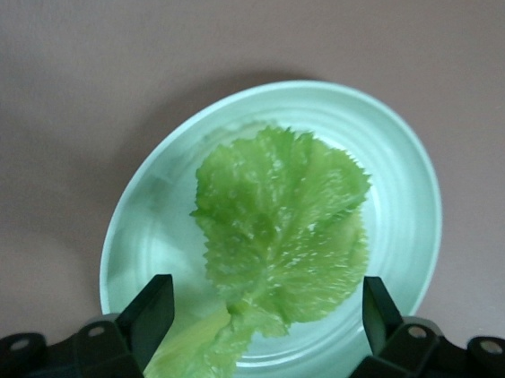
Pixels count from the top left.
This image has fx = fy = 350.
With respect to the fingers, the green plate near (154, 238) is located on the left.
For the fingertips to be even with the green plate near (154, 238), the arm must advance 14 millimeters.
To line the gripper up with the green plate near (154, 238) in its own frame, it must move 24 millimeters up.
